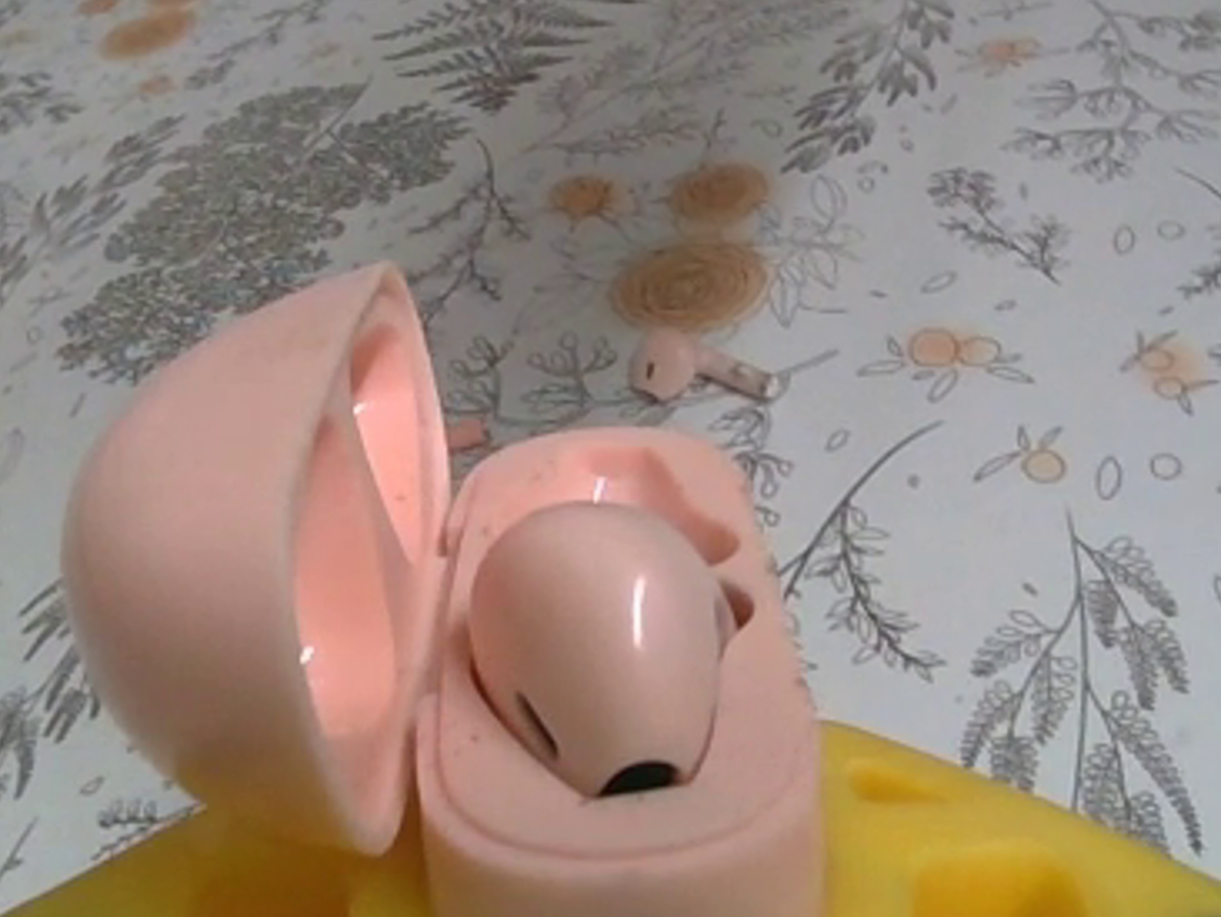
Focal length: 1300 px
Depth reading at the coral-pink charging case?
A) 0.06 metres
B) 0.02 metres
C) 0.03 metres
A
What's the distance from my viewpoint to the earbud located at (598, 611)?
A) 0.39 metres
B) 0.21 metres
C) 0.06 metres
D) 0.11 metres
C
